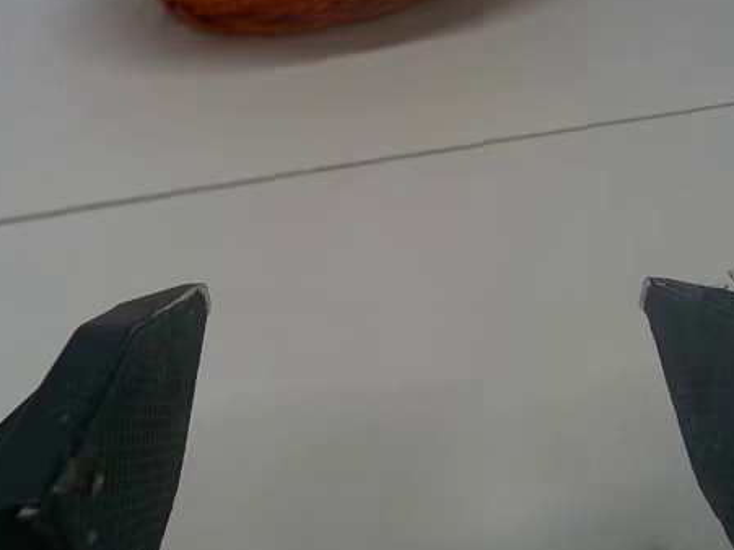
how far away is the point at (552, 31) from the camera in this shot
Measure in cm. Answer in JSON. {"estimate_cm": 25.5}
What distance separates the point at (235, 158) from the camera, in cm? Answer in JSON. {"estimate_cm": 21.6}
Who is nearer to the camera, the point at (336, 78) or the point at (104, 212)? Answer in JSON. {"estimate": "point at (104, 212)"}
